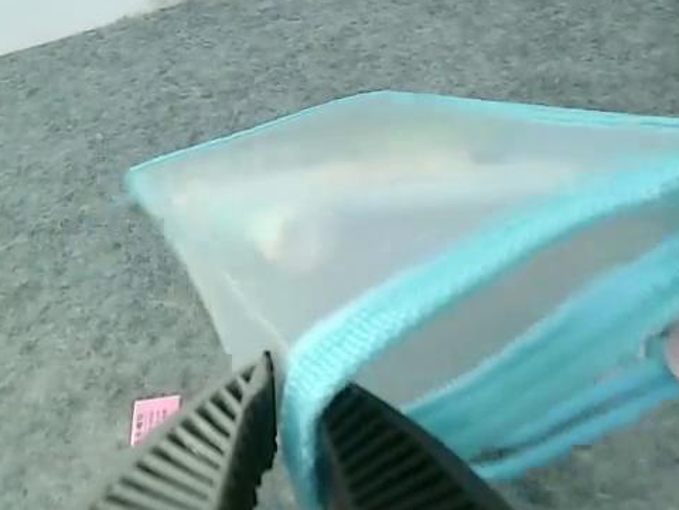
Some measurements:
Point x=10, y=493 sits 8 inches from the camera.
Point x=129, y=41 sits 13 inches from the camera.
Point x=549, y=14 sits 11 inches from the camera.
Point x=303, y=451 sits 4 inches from the camera.
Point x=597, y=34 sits 11 inches from the camera.
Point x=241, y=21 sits 13 inches from the camera.
